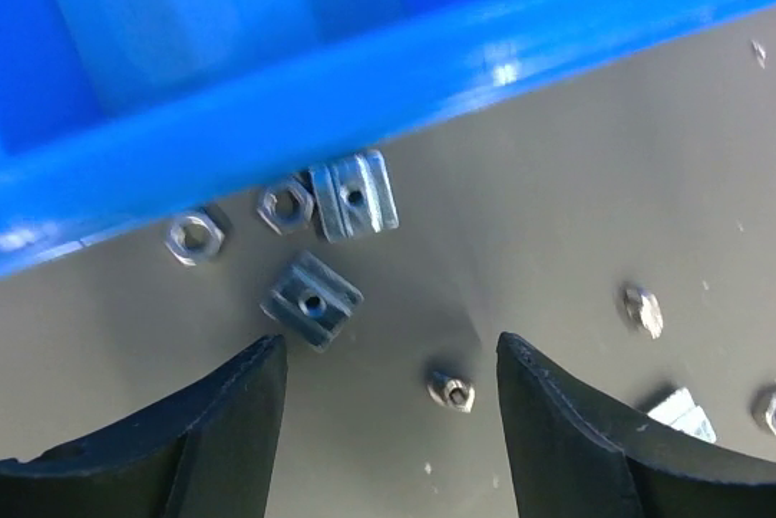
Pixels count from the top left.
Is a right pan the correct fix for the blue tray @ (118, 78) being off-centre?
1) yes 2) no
2

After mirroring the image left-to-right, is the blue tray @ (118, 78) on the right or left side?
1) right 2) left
1

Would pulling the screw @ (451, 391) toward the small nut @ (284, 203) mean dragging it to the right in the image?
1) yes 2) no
2

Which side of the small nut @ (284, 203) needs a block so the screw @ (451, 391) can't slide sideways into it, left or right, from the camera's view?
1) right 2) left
1

